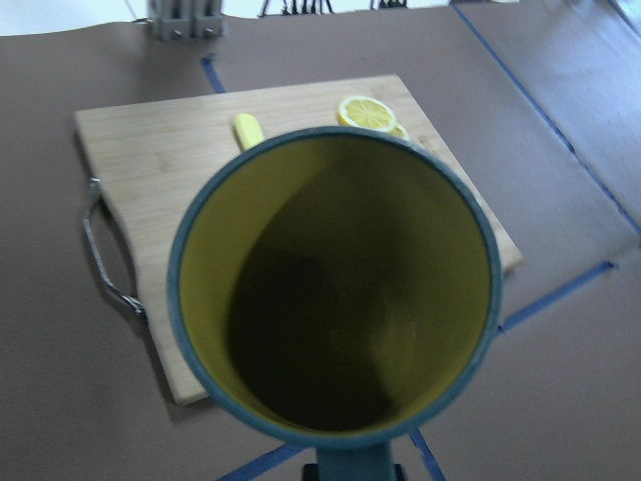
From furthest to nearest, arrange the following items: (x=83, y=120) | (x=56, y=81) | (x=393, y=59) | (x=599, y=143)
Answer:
1. (x=599, y=143)
2. (x=393, y=59)
3. (x=56, y=81)
4. (x=83, y=120)

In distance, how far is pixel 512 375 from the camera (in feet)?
1.22

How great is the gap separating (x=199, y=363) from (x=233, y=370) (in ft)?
0.12

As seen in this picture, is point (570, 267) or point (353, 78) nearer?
point (570, 267)

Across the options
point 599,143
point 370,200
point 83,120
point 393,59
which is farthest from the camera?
point 599,143

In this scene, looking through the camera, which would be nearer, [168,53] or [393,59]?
[168,53]

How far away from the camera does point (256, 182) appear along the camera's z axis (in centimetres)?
12.2

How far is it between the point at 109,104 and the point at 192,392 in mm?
245

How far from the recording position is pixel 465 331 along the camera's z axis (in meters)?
0.11

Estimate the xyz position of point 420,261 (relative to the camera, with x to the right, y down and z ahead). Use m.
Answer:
(0.031, 0.006, 0.144)

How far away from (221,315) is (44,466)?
0.20 meters

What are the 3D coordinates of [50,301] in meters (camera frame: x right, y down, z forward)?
(-0.173, 0.037, 0.298)

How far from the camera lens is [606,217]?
1.670 feet

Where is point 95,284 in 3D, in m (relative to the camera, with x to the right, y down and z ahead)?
(-0.151, 0.027, 0.312)

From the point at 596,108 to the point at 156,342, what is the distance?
62.3 cm

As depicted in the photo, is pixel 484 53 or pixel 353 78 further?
pixel 484 53

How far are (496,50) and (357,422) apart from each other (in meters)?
0.61

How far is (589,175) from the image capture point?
1.770 ft

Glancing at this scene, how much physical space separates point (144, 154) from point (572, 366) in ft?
1.29

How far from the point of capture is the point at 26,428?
26.0 cm

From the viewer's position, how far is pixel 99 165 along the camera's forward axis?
350 millimetres

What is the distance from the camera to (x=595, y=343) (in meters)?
0.41

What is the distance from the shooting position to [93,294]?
0.31 meters
